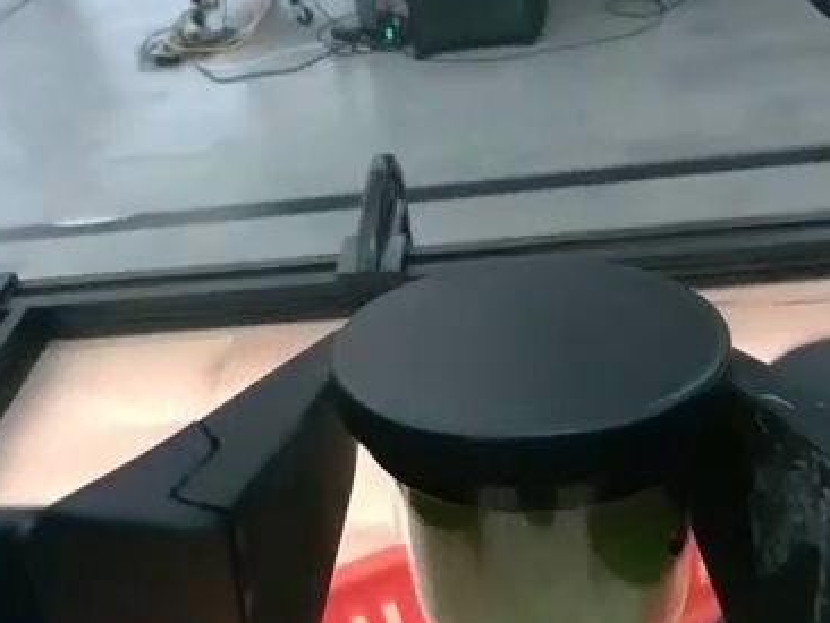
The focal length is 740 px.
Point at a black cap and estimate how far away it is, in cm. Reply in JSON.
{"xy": [524, 370], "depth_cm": 8.3}
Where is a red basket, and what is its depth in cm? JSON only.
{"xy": [375, 596], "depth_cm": 19.4}
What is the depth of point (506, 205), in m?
1.895
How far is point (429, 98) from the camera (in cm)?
248.6
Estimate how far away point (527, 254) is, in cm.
29.7
